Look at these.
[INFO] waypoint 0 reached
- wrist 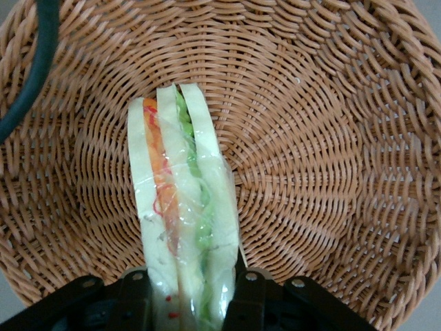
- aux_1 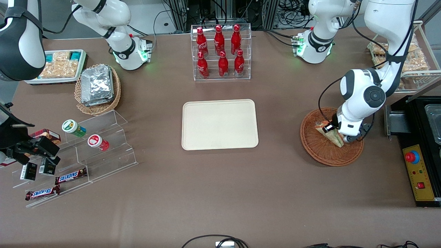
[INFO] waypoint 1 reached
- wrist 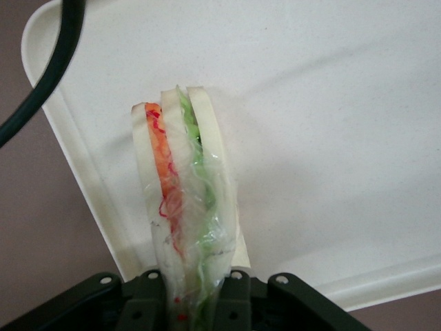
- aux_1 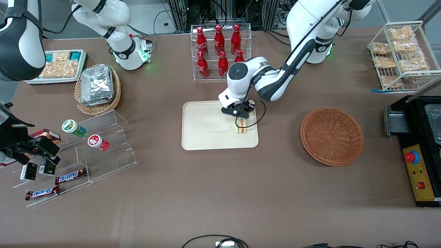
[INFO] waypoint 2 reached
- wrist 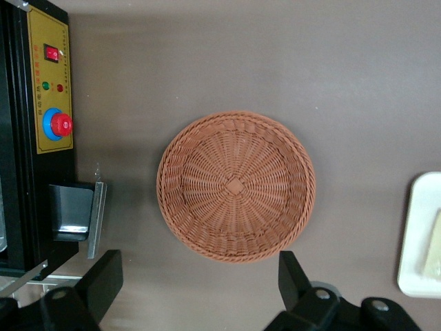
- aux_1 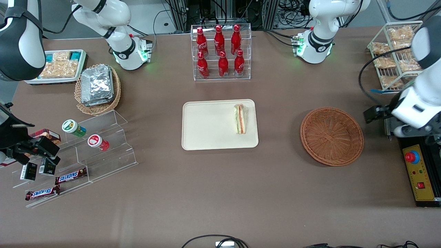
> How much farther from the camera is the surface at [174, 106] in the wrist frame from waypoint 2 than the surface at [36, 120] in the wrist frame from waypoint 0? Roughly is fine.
35 cm
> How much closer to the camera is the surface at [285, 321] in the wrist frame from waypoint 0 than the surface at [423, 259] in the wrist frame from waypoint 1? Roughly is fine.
9 cm
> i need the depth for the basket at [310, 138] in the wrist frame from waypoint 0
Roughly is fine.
18 cm
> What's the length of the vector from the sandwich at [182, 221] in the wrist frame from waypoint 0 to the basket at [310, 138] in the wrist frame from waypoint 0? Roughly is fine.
11 cm
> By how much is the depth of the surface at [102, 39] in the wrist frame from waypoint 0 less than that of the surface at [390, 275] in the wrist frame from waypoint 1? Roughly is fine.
3 cm
